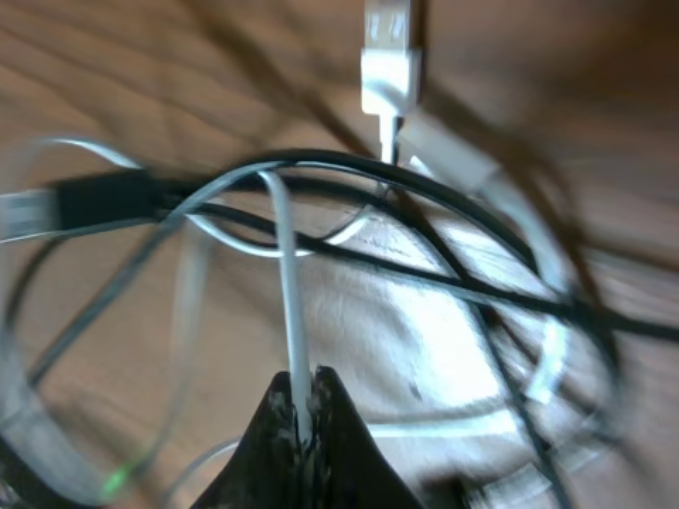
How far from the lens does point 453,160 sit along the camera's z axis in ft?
0.40

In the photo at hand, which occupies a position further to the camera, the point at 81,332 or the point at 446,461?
the point at 81,332

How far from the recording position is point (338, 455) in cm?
6.2

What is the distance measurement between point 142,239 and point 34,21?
98 mm

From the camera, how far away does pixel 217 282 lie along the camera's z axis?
18.6 centimetres

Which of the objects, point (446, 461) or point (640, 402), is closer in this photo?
point (640, 402)

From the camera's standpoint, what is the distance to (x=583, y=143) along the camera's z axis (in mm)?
107

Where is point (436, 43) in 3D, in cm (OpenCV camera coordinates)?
(2.3, -5.1, 11.2)

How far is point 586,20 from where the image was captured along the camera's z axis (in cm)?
9.8

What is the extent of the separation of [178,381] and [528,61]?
8.31 inches

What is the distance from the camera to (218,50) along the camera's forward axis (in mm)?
140

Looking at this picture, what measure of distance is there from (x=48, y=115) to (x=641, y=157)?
219 millimetres

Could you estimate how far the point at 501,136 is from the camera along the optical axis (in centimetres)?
11.4

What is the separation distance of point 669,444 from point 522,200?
0.247 feet

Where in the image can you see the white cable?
(287, 269)

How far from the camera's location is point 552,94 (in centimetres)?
10.6

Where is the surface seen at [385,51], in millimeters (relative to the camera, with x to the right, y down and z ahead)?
(11, -50, 115)

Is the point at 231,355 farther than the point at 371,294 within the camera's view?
Yes
